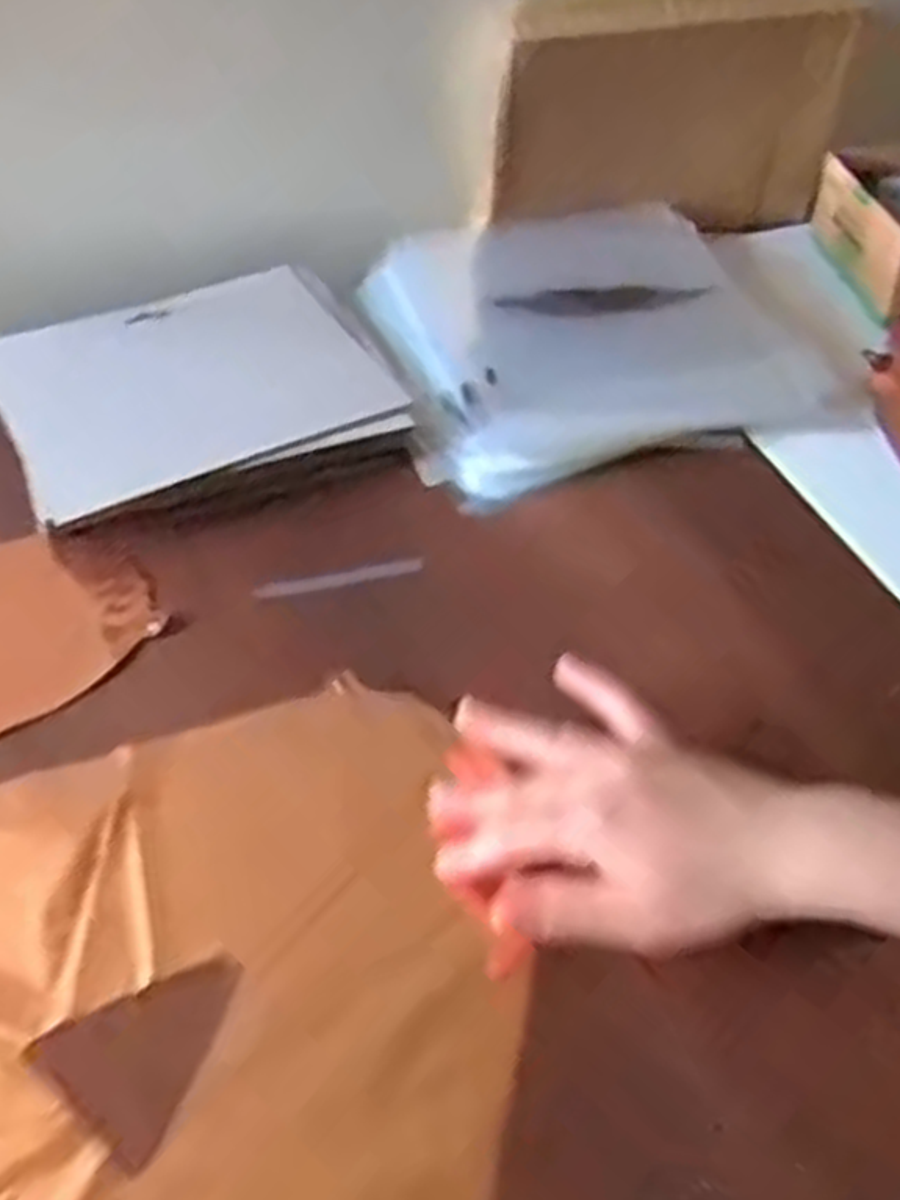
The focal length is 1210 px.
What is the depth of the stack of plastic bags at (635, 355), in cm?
75.0
